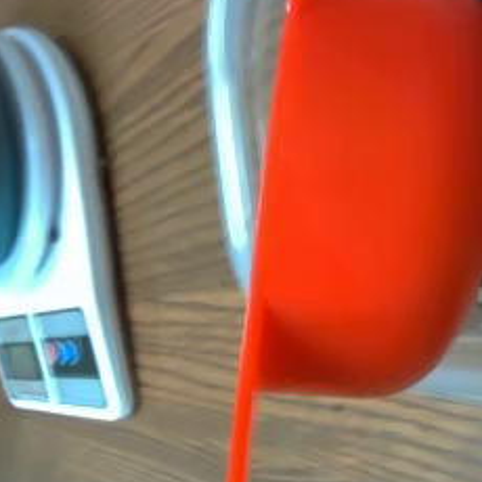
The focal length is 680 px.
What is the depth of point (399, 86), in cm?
9.2
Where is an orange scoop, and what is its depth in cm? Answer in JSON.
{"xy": [384, 170], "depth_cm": 9.1}
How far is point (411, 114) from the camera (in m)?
0.092
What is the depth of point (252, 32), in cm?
16.1
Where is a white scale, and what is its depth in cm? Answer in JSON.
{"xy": [49, 292], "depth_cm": 37.5}
